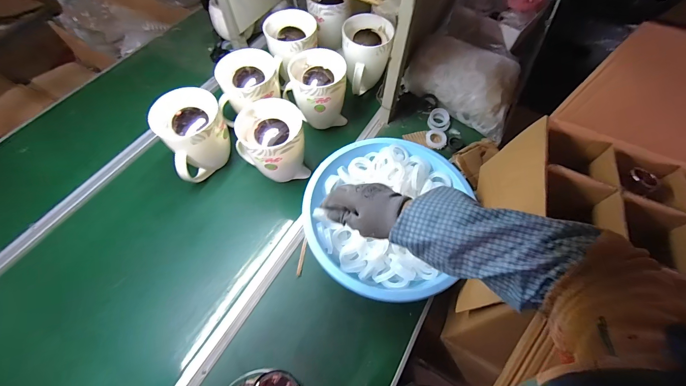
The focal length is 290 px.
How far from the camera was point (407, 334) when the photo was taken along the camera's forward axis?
2.109 feet

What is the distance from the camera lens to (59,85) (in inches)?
54.25

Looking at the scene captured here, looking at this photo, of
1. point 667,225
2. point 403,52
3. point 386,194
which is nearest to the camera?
point 386,194

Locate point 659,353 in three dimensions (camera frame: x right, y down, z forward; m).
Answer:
(0.215, 0.109, 0.200)

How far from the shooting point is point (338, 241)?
0.664m

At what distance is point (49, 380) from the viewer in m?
0.700

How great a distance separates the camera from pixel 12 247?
690mm

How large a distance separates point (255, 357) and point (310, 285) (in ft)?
0.587

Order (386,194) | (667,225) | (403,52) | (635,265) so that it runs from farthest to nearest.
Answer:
(403,52) > (667,225) > (386,194) > (635,265)

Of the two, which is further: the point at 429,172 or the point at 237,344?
the point at 429,172

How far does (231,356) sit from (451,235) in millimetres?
532

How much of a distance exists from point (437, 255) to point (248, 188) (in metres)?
0.659

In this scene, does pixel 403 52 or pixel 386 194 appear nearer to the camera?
pixel 386 194

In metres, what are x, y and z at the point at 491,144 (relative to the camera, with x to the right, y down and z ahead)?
(0.434, -0.142, 0.861)

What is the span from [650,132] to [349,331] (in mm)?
748

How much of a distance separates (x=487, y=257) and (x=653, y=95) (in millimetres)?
517

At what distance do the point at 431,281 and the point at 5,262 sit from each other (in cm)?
97.7

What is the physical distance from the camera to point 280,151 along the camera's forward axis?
25.61 inches

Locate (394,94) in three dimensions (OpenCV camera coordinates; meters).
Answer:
(0.144, -0.275, 0.823)

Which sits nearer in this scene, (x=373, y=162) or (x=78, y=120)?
(x=373, y=162)

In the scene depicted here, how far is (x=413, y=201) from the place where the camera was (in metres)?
0.382

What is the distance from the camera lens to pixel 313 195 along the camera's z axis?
642 millimetres

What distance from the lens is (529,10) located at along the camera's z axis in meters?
1.053
